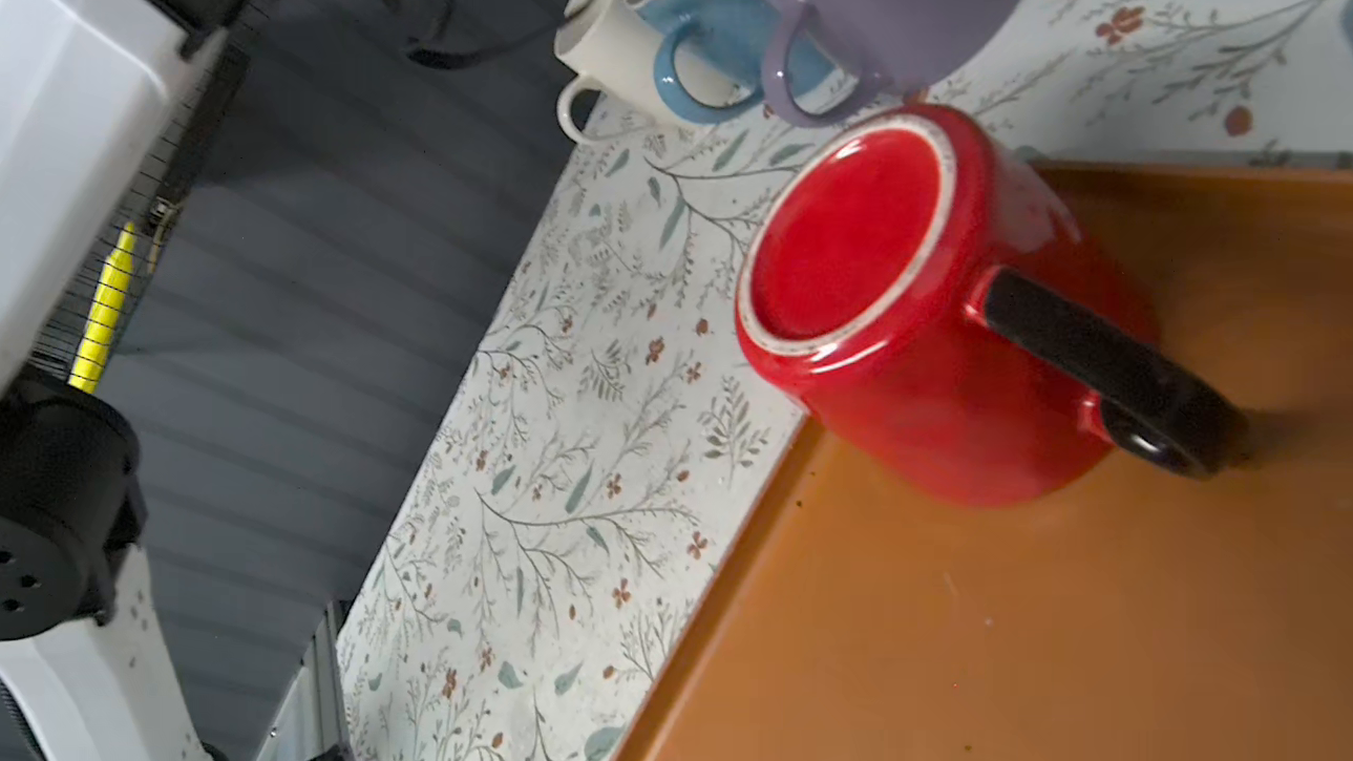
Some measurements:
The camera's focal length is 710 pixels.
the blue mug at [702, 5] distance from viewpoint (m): 0.34
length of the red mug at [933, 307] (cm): 11
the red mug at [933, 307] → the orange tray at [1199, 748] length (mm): 111
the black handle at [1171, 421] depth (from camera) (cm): 15
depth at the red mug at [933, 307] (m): 0.16
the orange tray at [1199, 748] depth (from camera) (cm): 16
